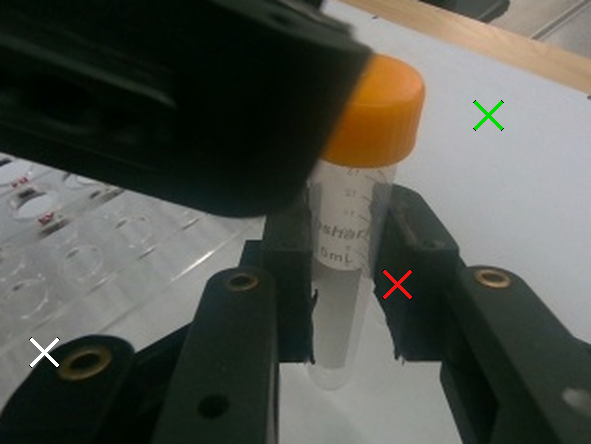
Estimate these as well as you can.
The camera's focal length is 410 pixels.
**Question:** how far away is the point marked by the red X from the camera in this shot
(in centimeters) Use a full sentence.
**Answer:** The point marked by the red X appears at a camera distance of 8.2 centimeters.

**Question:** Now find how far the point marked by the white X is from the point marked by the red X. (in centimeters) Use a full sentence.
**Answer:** From the point marked by the red X to the point marked by the white X it is 16.6 centimeters.

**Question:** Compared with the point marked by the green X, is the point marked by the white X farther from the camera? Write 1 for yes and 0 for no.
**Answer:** 0

